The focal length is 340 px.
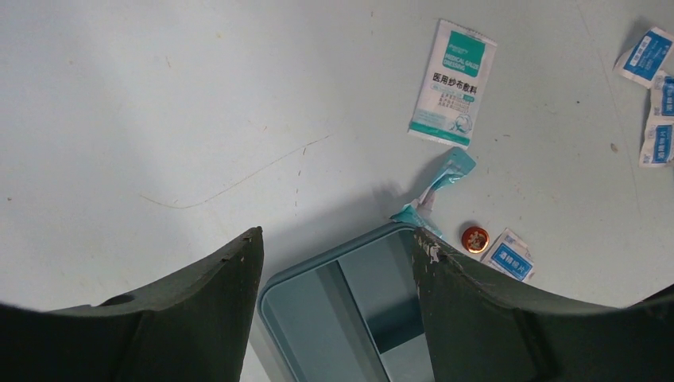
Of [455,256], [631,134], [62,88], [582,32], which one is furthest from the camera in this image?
[631,134]

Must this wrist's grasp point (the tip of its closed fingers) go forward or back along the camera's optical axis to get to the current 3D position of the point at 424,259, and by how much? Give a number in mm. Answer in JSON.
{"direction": "back", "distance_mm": 27}

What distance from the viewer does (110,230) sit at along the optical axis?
0.28 m

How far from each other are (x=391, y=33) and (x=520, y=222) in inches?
8.71

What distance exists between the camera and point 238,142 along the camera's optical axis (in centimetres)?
28.2

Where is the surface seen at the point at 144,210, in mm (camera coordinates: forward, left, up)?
(277, 159, -16)

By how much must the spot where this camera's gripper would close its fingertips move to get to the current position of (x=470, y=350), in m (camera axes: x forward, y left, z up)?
(-0.067, -0.033, -0.019)

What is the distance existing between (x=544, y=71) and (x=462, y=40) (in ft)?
0.29

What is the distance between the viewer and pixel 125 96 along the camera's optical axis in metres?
0.26

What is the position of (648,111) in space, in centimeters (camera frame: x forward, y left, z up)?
(34.7, -31.7, 8.2)

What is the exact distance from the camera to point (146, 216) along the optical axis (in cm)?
27.8

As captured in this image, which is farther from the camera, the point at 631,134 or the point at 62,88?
the point at 631,134

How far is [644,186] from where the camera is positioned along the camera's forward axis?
1.184 ft

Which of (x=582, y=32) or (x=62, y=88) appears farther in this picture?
(x=582, y=32)

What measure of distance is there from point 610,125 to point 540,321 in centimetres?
38.7

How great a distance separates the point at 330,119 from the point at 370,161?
0.05 m

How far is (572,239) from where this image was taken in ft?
1.16

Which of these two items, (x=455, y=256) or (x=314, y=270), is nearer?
(x=455, y=256)

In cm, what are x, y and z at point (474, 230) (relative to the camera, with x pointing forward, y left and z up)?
(32.7, -13.0, -3.7)

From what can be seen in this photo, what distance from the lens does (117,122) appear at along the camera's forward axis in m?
0.26

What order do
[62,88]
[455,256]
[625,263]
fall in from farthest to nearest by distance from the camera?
[625,263] > [62,88] > [455,256]

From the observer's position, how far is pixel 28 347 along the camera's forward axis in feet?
0.13

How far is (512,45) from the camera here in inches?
12.26

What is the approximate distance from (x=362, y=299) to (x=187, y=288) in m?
0.26

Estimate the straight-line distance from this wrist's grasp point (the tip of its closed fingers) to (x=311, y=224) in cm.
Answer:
15.6

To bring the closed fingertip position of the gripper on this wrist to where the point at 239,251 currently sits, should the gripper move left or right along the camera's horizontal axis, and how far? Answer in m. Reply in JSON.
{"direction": "left", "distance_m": 0.031}

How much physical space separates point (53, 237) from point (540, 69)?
44.5 cm
